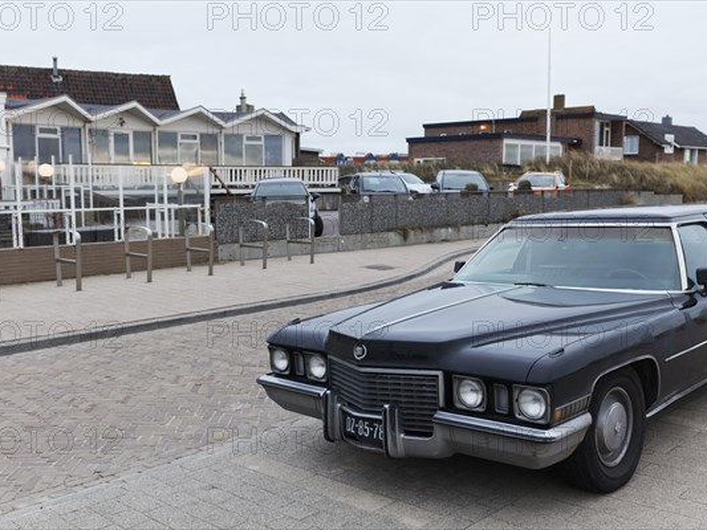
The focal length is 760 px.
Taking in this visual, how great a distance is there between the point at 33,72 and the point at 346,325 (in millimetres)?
37031

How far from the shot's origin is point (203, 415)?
6.03 meters

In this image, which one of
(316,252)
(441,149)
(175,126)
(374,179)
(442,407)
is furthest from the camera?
(441,149)

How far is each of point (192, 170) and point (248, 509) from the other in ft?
43.8

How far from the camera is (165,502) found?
4.28 metres

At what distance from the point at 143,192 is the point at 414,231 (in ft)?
25.6

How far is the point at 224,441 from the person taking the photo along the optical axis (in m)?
5.40

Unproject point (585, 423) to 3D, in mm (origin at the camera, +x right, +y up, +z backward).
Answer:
(1186, -810, -3892)

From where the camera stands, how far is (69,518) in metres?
4.08

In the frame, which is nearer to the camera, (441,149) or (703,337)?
(703,337)

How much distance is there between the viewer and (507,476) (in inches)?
179

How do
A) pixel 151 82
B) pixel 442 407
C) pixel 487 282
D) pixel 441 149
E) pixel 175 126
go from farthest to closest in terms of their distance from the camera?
pixel 441 149 > pixel 151 82 > pixel 175 126 > pixel 487 282 > pixel 442 407

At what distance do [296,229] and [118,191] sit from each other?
4.10m

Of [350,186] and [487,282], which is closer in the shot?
[487,282]

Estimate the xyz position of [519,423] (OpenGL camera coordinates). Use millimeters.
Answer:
(829, -793, -3802)

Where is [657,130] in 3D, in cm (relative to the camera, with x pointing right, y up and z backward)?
(2537, 1125, -6373)

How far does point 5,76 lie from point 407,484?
36714mm

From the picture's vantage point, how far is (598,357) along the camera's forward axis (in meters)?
4.05

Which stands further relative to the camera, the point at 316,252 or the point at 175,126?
the point at 175,126

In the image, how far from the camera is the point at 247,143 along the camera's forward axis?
34090 mm

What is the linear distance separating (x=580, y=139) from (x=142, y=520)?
54.1 m

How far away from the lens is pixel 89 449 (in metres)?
5.25

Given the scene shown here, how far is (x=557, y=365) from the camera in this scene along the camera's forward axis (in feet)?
12.5
